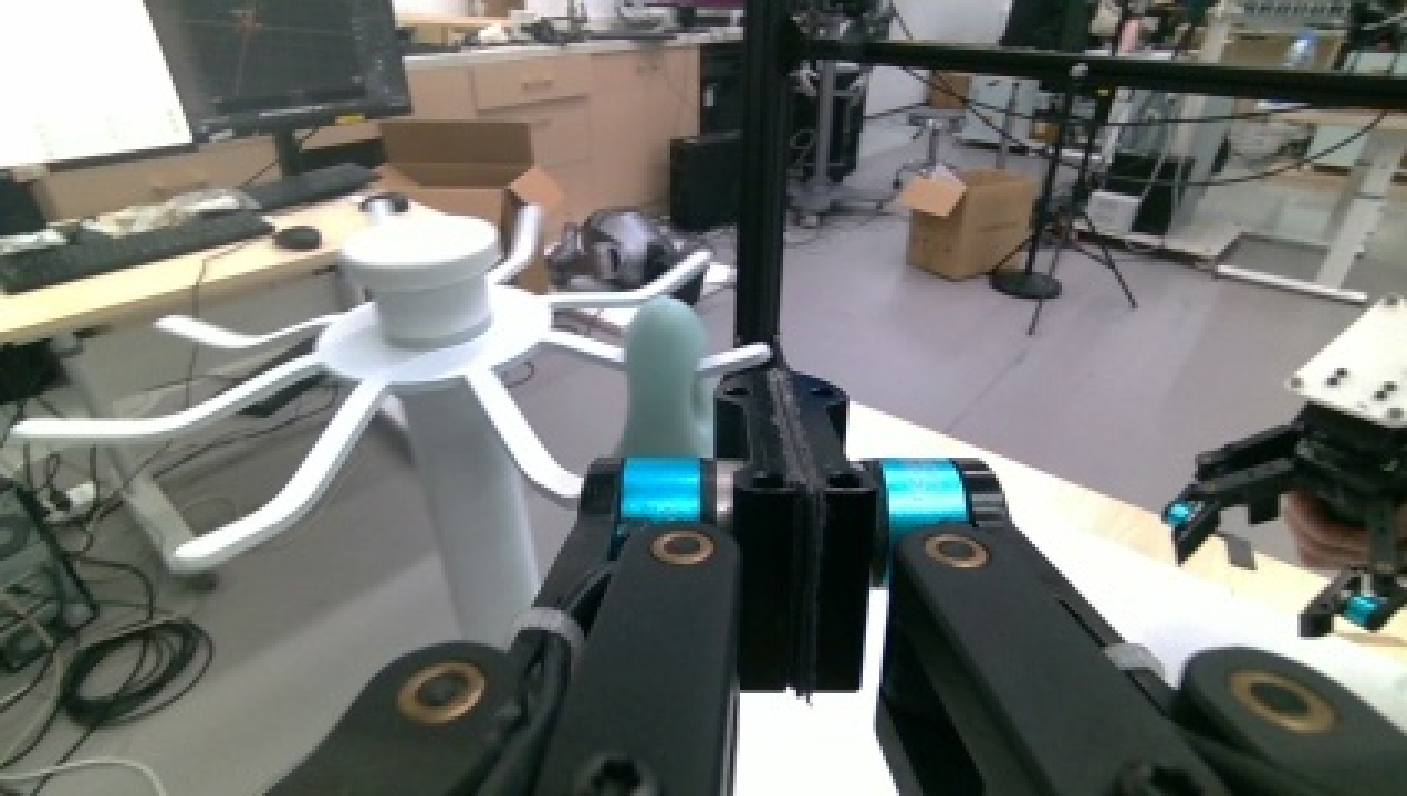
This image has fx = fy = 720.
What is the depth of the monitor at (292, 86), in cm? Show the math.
Physical span: about 49.1 cm
Endpoints: (177, 86), (406, 86)
Span in the image = 406 - 177 = 229 px
Depth = focal length * physical span / span in the image = 720 * 49.1 / 229 = 154.4 cm
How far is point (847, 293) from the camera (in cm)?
290.1
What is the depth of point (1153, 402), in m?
2.181
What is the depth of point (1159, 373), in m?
2.349
